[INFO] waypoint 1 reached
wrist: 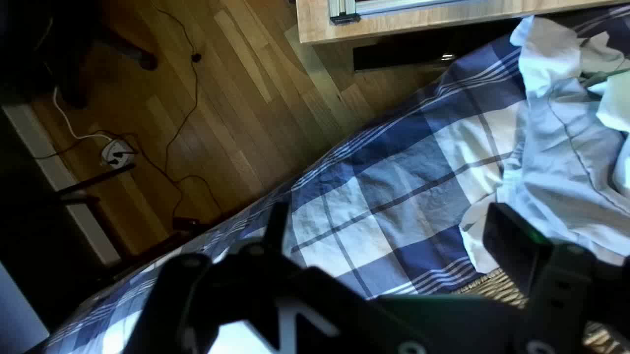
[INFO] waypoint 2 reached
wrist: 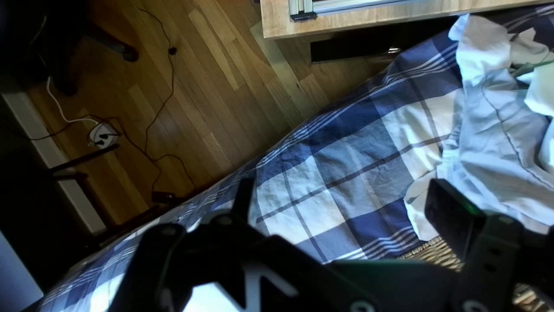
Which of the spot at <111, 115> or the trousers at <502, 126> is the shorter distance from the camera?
The trousers at <502, 126> are nearer.
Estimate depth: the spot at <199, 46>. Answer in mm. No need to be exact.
Looks like 1402 millimeters.
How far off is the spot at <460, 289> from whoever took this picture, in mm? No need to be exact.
I'd say 75 millimeters.
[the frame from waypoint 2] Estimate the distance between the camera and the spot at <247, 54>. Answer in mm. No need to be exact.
1356 millimeters or so.
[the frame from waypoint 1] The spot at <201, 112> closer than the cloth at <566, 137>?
No
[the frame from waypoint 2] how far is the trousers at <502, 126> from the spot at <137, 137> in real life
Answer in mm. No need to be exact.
Around 1512 millimeters, point to point.
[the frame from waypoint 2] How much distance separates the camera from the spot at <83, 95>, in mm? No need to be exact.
It's roughly 1595 millimeters from the lens.
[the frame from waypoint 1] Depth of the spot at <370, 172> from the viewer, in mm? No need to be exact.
Its depth is about 656 millimeters.
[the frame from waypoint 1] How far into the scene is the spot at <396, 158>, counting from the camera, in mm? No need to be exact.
It's 633 millimeters away.
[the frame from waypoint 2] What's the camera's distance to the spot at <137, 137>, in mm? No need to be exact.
I'd estimate 1565 millimeters.
